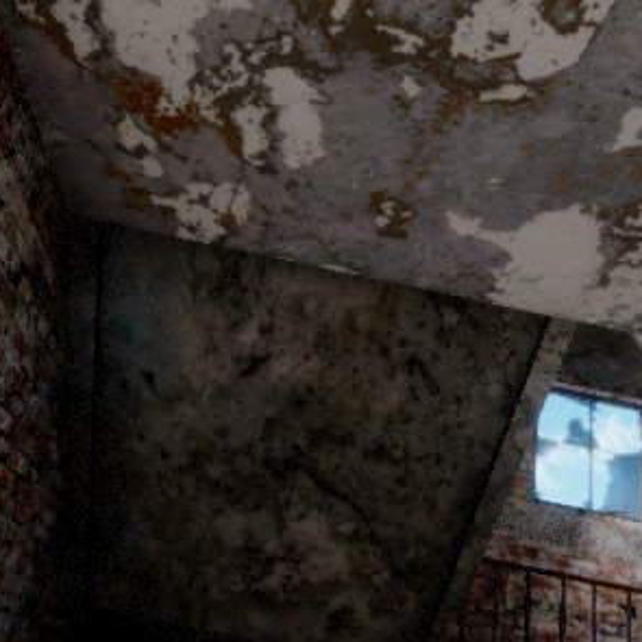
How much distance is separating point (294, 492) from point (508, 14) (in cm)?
274

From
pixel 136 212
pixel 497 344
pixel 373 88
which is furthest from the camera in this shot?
pixel 497 344

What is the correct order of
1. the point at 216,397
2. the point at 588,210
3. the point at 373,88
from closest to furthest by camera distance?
the point at 373,88, the point at 588,210, the point at 216,397

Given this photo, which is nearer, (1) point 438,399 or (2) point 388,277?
(2) point 388,277

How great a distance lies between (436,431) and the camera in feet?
12.0

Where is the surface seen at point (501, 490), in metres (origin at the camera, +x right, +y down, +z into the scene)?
(0.98, 0.93, 3.69)

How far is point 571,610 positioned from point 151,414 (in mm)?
4831

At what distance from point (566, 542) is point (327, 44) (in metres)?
6.02

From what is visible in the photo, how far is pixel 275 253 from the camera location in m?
3.22

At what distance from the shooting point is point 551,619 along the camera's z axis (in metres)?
6.40

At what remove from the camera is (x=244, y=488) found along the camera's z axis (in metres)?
3.93

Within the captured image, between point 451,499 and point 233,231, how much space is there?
1.93 m

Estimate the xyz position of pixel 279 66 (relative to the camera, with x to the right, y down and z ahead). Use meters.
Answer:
(-0.13, -0.81, 2.30)

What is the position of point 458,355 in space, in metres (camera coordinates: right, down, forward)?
(0.69, 0.18, 3.47)

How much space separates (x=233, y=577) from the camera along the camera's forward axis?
423 cm

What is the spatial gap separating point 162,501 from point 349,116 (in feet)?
8.46

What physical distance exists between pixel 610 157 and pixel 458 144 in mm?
510

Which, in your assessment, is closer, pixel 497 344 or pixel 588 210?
pixel 588 210

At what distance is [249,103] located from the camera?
246cm

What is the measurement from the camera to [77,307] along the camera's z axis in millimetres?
3446

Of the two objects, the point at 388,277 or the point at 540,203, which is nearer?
the point at 540,203

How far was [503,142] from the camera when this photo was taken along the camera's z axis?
94.3 inches

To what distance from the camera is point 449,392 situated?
11.7 ft
